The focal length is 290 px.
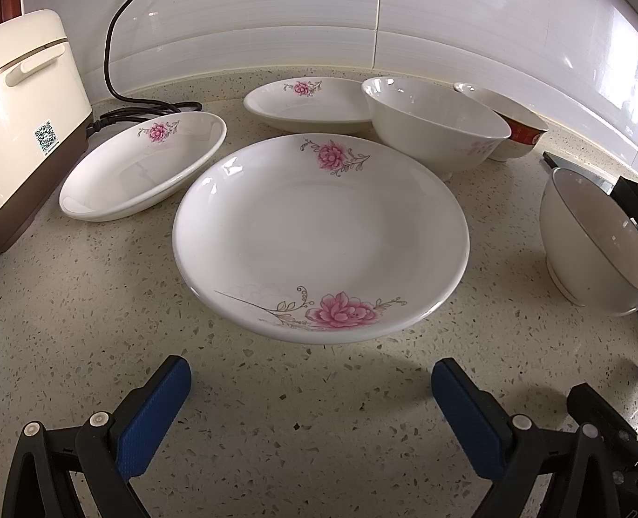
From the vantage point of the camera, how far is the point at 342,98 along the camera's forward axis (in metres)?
0.27

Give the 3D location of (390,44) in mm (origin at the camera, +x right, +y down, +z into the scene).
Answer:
(76, -227, 233)

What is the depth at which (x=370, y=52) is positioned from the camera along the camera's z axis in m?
0.24

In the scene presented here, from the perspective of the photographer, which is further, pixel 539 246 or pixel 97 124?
pixel 97 124

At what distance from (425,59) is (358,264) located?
267 mm

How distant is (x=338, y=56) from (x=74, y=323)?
0.32 metres

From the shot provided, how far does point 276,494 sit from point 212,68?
1.147 ft

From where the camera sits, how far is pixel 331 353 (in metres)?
0.11

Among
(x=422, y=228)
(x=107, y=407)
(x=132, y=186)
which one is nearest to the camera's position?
(x=107, y=407)

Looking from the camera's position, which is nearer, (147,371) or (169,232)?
(147,371)

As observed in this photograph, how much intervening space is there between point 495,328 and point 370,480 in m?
0.09

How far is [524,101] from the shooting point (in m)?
0.26

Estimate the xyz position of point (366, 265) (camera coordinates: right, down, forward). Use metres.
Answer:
(0.022, 0.003, 0.133)

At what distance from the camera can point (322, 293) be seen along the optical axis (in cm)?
12.3

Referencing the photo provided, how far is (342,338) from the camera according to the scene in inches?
3.23

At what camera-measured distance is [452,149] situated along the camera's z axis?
0.452ft

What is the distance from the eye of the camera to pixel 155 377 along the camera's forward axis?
0.08 meters

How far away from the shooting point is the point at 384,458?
0.09 meters

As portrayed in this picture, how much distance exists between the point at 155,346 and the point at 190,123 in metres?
0.19

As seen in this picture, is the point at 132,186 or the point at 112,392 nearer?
the point at 112,392

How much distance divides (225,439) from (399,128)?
17.2 centimetres

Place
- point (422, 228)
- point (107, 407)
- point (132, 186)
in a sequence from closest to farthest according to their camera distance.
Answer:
point (107, 407) → point (422, 228) → point (132, 186)

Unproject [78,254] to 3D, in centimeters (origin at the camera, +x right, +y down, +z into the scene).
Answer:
(-16.4, -0.6, 14.4)
